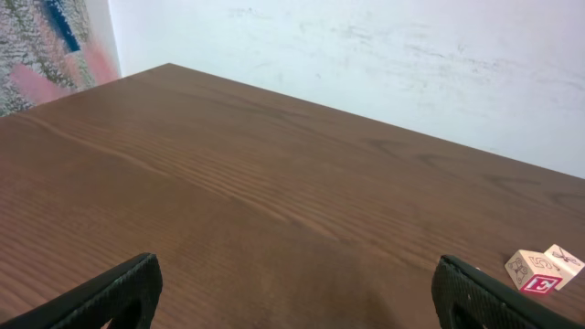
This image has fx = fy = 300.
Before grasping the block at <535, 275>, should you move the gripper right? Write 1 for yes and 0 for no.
1
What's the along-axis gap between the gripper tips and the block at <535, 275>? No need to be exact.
14 centimetres
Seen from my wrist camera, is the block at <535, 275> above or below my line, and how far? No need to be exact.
down 15 centimetres
